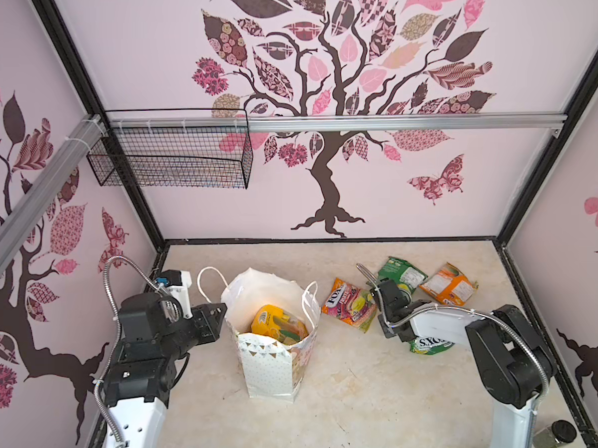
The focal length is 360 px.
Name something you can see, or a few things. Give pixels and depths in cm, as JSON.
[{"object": "black wire basket", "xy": [215, 144], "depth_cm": 95.6}]
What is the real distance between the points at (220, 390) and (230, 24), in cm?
84.0
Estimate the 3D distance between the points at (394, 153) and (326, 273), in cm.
41.2
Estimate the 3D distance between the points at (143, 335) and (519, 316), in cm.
57.1
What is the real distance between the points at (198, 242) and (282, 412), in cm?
65.1
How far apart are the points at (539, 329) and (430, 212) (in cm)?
48.1
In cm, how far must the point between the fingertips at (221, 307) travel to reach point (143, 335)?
22.3
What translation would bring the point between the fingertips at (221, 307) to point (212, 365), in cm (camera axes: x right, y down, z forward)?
-7.5, 17.1, 19.6
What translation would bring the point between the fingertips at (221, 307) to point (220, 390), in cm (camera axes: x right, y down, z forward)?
-4.4, 22.3, 15.6
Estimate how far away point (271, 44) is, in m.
0.810
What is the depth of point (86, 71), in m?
0.833
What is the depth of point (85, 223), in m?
0.865
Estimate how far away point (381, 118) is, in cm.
95.6
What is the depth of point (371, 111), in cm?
94.3
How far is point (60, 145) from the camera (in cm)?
79.0
